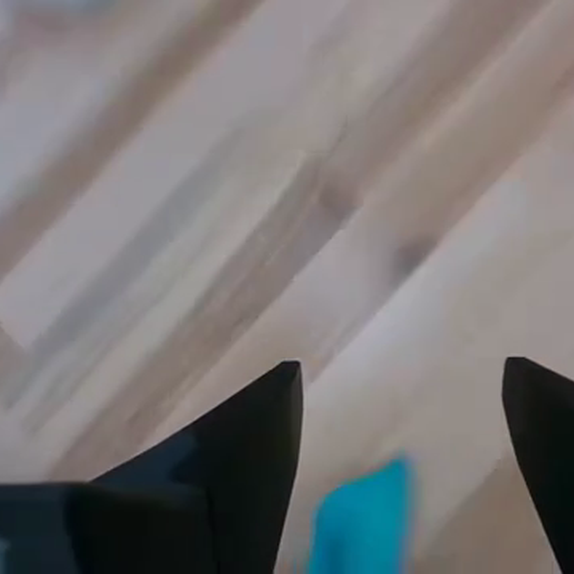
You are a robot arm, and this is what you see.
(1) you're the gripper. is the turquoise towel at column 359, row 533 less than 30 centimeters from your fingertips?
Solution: Yep
